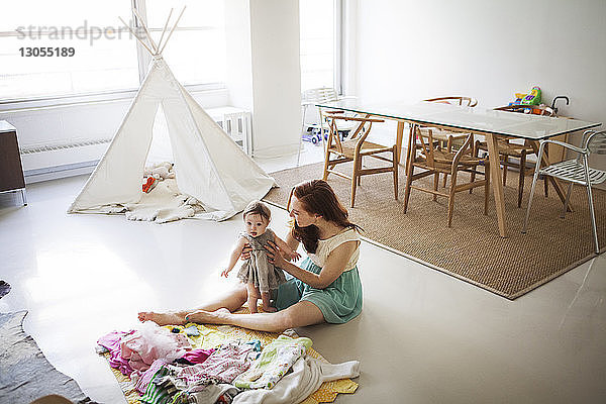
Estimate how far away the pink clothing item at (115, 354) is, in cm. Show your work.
Edges: (128, 330), (128, 375)
Actual size ≈ 19.2 cm
Size in pixels = 375 - 330 = 45 px
Focal length ≈ 580 px
Depth = focal length * actual size / size in pixels = 580 * 19.2 / 45 = 247.5 cm
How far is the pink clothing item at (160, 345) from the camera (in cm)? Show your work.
Edges: (120, 345), (190, 345)
Actual size ≈ 28.8 cm
Size in pixels = 190 - 120 = 70 px
Depth = focal length * actual size / size in pixels = 580 * 28.8 / 70 = 238.6 cm
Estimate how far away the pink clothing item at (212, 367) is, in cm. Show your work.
Edges: (173, 384), (259, 351)
Actual size ≈ 36.2 cm
Size in pixels = sqrt((259 - 173)^2 + (384 - 351)^2) = 92 px
Depth = focal length * actual size / size in pixels = 580 * 36.2 / 92 = 228.2 cm
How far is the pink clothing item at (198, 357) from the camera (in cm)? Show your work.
Edges: (180, 357), (210, 355)
Actual size ≈ 12.5 cm
Size in pixels = sqrt((210 - 180)^2 + (357 - 355)^2) = 30 px
Depth = focal length * actual size / size in pixels = 580 * 12.5 / 30 = 241.7 cm
